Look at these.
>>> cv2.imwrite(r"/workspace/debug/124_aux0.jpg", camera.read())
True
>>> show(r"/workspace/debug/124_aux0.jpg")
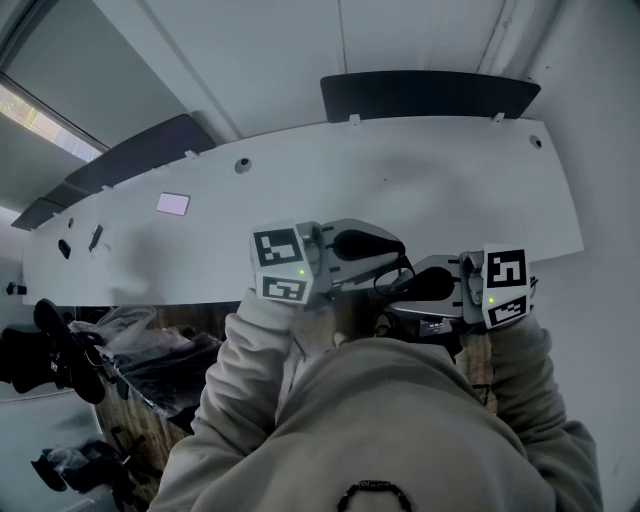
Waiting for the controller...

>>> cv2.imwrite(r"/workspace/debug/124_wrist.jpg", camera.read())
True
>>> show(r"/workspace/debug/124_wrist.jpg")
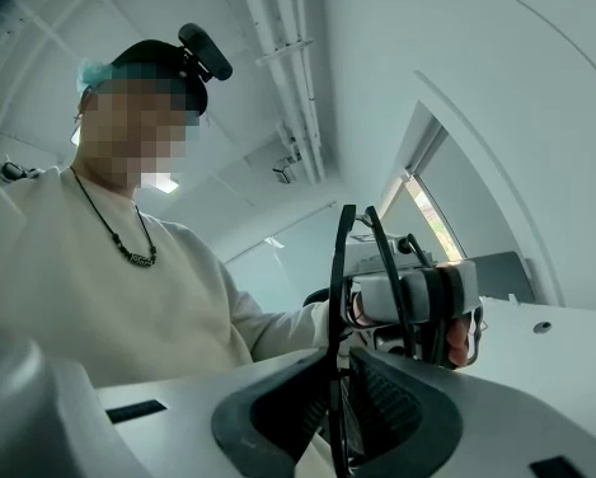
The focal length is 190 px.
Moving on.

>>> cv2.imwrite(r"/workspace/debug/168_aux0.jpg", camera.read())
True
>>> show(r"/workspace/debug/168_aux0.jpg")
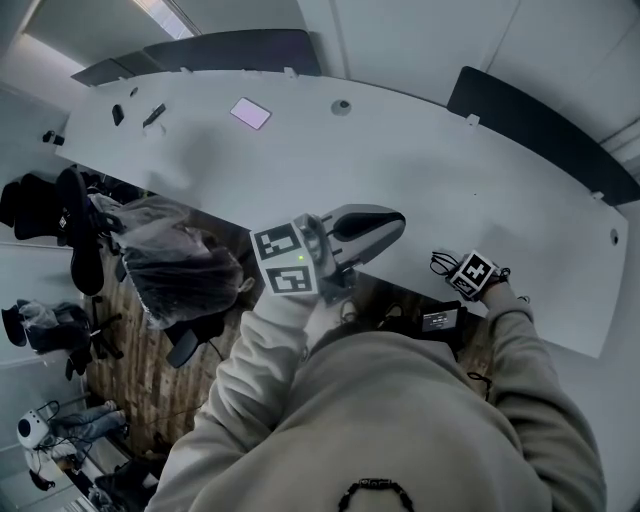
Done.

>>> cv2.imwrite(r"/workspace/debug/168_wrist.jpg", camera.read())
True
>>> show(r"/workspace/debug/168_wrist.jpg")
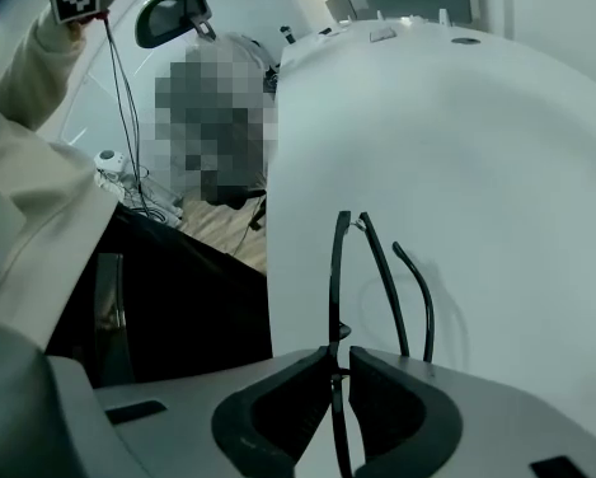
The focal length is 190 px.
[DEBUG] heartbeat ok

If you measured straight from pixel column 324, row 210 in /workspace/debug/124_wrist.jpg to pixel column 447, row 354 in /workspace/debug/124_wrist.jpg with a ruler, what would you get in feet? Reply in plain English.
The straight-line distance between pixel column 324, row 210 in /workspace/debug/124_wrist.jpg and pixel column 447, row 354 in /workspace/debug/124_wrist.jpg is 9.2 ft.
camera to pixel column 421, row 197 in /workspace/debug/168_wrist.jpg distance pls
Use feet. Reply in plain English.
The depth of pixel column 421, row 197 in /workspace/debug/168_wrist.jpg is 0.5 ft.
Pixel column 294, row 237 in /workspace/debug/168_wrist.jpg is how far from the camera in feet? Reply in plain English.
Pixel column 294, row 237 in /workspace/debug/168_wrist.jpg sits 0.7 ft from the camera.
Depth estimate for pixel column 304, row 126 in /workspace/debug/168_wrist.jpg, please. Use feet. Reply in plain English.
Pixel column 304, row 126 in /workspace/debug/168_wrist.jpg sits 1.0 ft from the camera.
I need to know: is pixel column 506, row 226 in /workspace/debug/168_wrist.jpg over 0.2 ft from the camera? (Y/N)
Y
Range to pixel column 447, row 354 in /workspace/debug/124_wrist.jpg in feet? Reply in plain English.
Looking through the camera, pixel column 447, row 354 in /workspace/debug/124_wrist.jpg is about 0.3 ft away.
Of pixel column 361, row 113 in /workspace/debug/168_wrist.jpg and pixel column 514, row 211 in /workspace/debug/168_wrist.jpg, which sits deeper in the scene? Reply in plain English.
Of pixel column 361, row 113 in /workspace/debug/168_wrist.jpg and pixel column 514, row 211 in /workspace/debug/168_wrist.jpg, the more distant from the viewpoint is pixel column 361, row 113 in /workspace/debug/168_wrist.jpg.
